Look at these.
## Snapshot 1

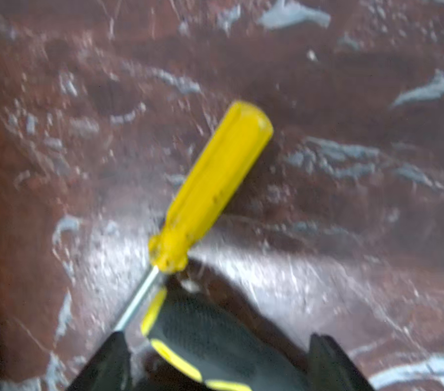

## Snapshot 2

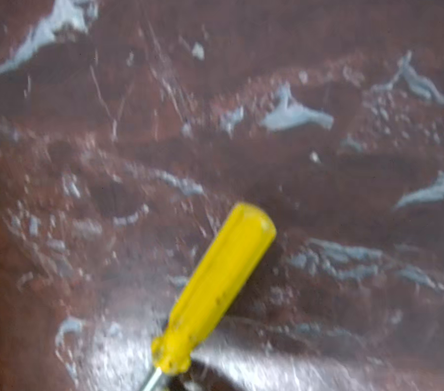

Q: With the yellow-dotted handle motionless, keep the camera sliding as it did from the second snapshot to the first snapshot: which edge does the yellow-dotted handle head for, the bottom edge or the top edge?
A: The top edge.
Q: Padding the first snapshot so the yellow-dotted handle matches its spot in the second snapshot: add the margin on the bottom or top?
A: Top.
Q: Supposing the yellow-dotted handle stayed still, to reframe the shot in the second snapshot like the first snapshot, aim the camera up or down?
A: Down.
